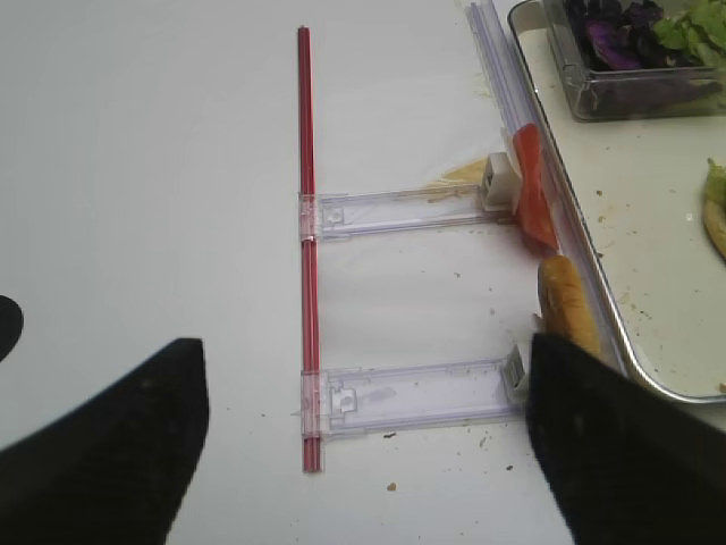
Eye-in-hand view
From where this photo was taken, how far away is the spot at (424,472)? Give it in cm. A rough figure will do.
Around 31 cm.
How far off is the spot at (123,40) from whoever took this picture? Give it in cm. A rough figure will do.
54 cm.
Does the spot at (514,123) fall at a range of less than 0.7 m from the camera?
yes
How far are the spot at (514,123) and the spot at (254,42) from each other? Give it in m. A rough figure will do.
That's roughly 0.25 m.
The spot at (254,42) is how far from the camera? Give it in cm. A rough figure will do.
It's 52 cm away.
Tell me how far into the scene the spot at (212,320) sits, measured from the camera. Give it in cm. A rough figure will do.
It's roughly 37 cm from the lens.
